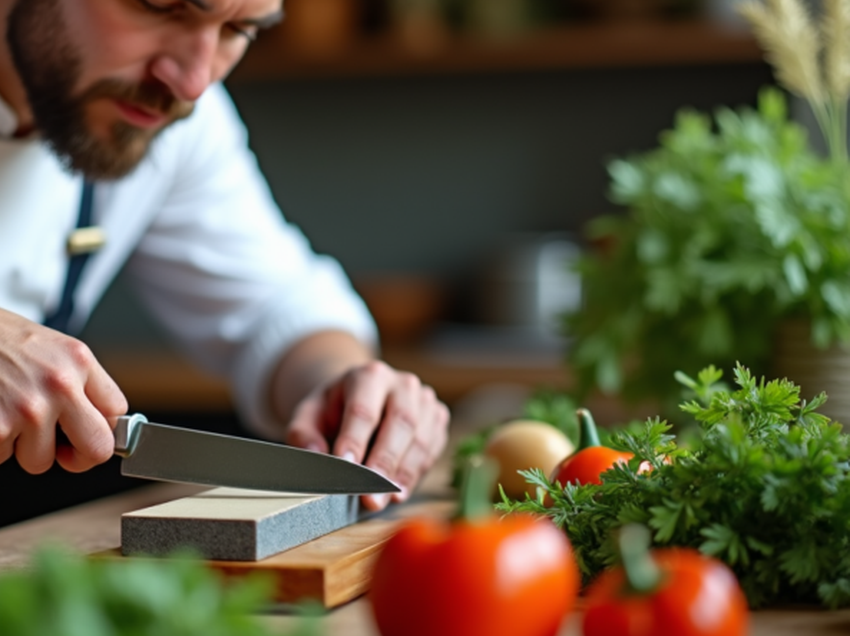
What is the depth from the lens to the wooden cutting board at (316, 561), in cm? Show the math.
Edges: (220, 572), (454, 504)
Real span across the view ≈ 17.6 cm
Apparent span = √((454 - 220)² + (572 - 504)²) = 244 px
Focal length ≈ 1240 px
Depth = focal length × real span / apparent span = 1240 × 17.6 / 244 = 89.4 cm
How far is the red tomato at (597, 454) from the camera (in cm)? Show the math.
Edges: (598, 434), (553, 480)
Real span across the view ≈ 5.2 cm
Apparent span = √((598 - 553)² + (480 - 434)²) = 64 px
Depth = focal length × real span / apparent span = 1240 × 5.2 / 64 = 100.8 cm
